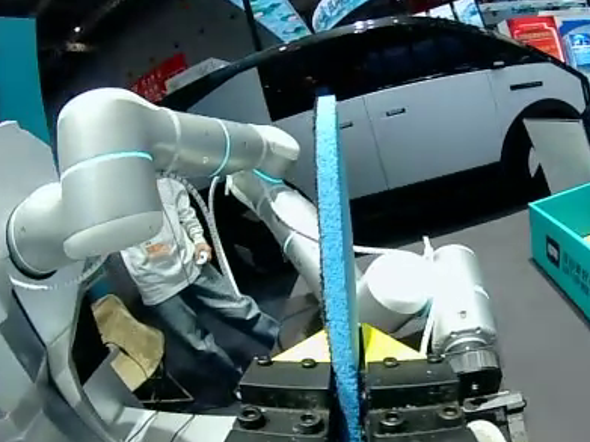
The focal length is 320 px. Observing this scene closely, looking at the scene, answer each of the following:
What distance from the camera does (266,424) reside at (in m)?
0.071

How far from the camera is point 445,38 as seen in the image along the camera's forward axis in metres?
2.071

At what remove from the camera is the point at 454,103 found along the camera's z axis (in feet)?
7.156

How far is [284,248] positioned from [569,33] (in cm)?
722.9

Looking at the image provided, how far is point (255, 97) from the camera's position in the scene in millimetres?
2580

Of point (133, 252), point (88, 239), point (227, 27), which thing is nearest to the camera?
point (88, 239)

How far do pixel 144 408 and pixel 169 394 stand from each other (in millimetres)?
851

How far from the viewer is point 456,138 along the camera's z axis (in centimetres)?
227.5

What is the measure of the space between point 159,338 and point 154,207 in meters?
1.674

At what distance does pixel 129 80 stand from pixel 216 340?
19.312ft

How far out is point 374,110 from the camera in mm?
2345

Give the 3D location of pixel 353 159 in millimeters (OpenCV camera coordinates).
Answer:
(466, -499, 2508)

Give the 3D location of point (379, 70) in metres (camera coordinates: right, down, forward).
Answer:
(0.641, -1.211, 2.291)

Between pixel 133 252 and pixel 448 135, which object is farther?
pixel 448 135

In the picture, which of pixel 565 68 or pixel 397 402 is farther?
pixel 565 68

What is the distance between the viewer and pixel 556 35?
3987mm

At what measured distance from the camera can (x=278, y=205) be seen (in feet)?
2.030

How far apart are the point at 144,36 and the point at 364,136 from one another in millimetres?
5363

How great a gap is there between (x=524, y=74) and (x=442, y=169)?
3.727 feet

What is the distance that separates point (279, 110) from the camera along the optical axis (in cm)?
257.6

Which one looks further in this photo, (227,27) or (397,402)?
(227,27)

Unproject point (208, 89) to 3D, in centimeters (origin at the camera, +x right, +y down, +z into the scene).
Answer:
(-80.6, -115.6, 263.9)

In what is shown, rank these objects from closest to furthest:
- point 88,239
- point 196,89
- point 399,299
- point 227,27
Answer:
point 88,239 → point 399,299 → point 196,89 → point 227,27
